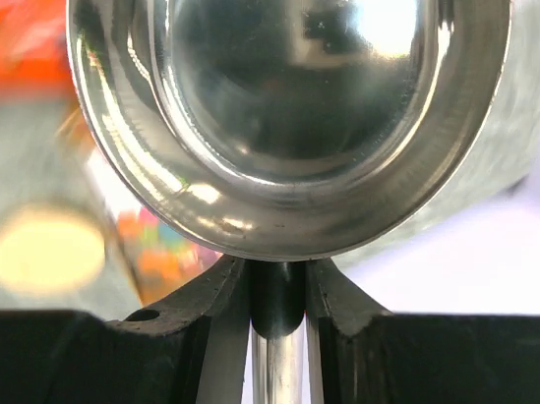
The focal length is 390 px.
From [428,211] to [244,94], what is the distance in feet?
1.543

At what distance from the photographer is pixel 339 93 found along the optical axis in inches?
4.57

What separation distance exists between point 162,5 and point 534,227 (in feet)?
2.101

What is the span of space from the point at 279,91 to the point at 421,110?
43mm

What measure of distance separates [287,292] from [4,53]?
0.234 metres

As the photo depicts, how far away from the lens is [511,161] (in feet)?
1.799

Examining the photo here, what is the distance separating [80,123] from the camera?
284mm

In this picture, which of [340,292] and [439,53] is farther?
[439,53]

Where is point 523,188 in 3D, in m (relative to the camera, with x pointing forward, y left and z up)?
(0.607, -0.417, 0.023)

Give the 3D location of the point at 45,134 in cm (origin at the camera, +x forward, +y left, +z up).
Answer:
(27.9, 15.8, 4.8)

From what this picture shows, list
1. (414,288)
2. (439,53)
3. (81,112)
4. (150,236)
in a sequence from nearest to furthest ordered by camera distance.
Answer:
(439,53) → (81,112) → (150,236) → (414,288)

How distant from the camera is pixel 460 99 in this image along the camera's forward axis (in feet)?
0.352

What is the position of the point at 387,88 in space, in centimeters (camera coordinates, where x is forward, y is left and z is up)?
(11.5, -3.6, 3.4)

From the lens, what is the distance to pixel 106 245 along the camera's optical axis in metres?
0.345

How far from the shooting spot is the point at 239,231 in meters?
0.114

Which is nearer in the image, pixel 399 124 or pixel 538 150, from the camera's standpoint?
pixel 399 124

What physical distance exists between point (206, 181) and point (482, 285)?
0.524 meters

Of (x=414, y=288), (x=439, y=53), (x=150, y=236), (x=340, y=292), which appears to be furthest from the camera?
(x=414, y=288)

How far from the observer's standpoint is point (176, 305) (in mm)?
83

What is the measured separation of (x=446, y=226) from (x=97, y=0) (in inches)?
22.24

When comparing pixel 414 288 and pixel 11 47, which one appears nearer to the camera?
pixel 11 47

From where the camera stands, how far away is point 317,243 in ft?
0.360

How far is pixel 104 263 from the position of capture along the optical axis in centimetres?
35.6
